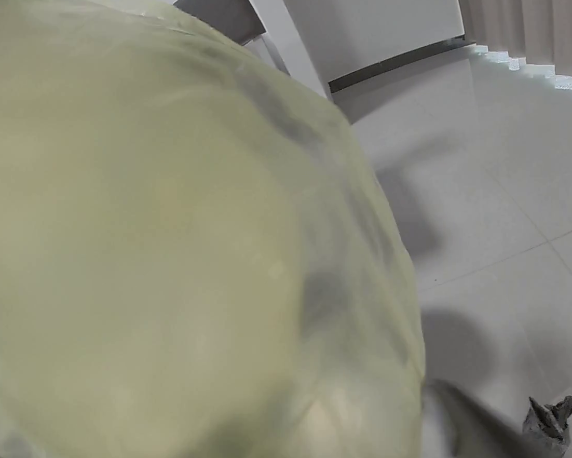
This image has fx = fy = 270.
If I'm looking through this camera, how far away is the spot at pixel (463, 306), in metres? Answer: Its depth is about 0.492 metres.
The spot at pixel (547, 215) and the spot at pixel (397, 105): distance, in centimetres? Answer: My estimate is 102.2 centimetres.
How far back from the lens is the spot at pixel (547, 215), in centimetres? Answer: Somewhere near 48.4 centimetres.
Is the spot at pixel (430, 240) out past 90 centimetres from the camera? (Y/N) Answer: N
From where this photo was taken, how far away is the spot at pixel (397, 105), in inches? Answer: Maybe 50.6 inches.
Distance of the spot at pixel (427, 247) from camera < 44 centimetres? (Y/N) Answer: N
